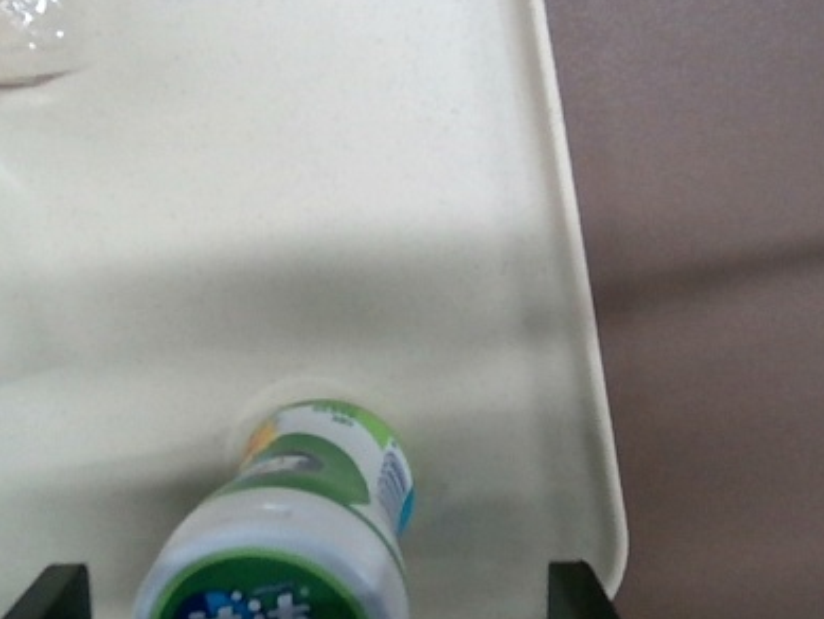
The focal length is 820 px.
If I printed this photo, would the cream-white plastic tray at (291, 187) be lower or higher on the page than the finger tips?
higher
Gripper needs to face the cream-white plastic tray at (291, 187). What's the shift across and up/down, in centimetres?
left: 1.4 cm and up: 7.3 cm
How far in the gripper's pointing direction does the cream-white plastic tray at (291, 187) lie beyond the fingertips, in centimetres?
7.9 cm
